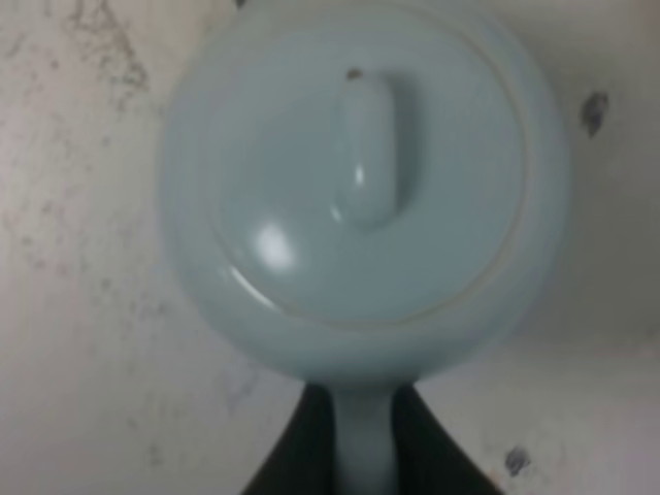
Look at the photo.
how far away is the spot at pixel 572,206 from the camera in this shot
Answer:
20.2 centimeters.
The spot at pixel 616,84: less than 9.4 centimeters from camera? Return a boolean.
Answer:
False
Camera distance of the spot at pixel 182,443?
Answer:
21.0 centimeters.
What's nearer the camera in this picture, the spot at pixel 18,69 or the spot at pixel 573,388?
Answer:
The spot at pixel 18,69.
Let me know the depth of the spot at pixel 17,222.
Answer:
19.2 centimeters.
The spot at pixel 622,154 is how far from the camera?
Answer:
20.0 centimeters.
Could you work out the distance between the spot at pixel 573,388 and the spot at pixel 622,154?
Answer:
7.9 centimeters.
